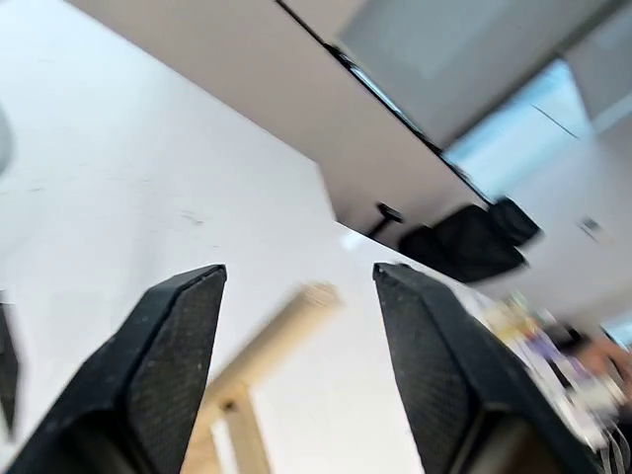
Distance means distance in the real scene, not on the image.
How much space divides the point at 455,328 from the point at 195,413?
0.226 ft

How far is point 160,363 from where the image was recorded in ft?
0.203

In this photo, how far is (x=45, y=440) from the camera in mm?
45

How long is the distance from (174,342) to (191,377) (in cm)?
1.5

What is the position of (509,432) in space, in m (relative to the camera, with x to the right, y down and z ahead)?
(0.033, 0.030, 0.050)

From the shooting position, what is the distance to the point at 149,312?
0.066 meters

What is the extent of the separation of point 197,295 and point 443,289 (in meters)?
0.063

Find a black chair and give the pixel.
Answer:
[473,242]

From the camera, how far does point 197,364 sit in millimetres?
81

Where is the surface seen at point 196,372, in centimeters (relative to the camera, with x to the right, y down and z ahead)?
(-3.1, 3.2, 8.0)

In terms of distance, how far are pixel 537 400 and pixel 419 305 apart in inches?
1.05

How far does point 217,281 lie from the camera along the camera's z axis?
9.7 cm

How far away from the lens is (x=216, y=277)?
0.097m

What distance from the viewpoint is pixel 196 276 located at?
0.084 meters

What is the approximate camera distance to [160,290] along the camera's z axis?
0.239ft
